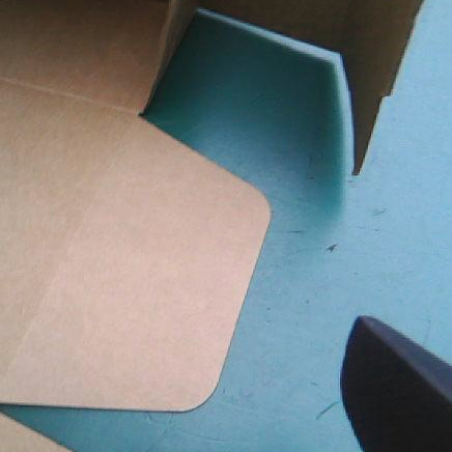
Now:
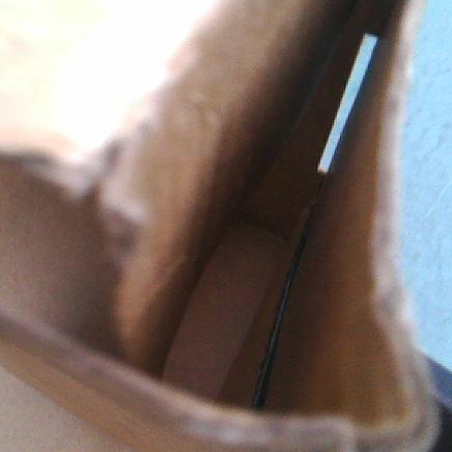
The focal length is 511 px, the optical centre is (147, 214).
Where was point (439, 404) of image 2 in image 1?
on the gripper
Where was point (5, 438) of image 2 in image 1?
[5, 131]
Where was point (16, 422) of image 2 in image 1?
[10, 122]
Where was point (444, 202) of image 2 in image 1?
out of view
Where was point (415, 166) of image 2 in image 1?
out of view
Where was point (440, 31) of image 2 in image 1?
out of view
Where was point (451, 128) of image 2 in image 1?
out of view
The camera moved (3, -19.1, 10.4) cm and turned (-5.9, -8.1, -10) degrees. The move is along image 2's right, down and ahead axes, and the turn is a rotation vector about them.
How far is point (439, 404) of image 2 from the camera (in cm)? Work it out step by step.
In image 1: it moves with the camera, so can't triangulate
Estimated depth ≈ 8.3 cm
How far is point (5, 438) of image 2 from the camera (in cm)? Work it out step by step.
In image 1: (5, 131)
Lens distortion: small
With the camera's turn undone = (5, 131) rotated by (5.9, 8.1, 10) degrees = (99, 62)
Disparity in y = 62 - 438 = -376 px
Pixels from centre = 62 - 214 = -152 px
Depth = (focal length × move down - pixels from centre × move ahead) / disparity = (511 × (-19.1) - (-152) × 10.4) / (-376) = (-9760.1 - (-1580.8)) / (-376) = -8179.3 / (-376) = 21.8 cm
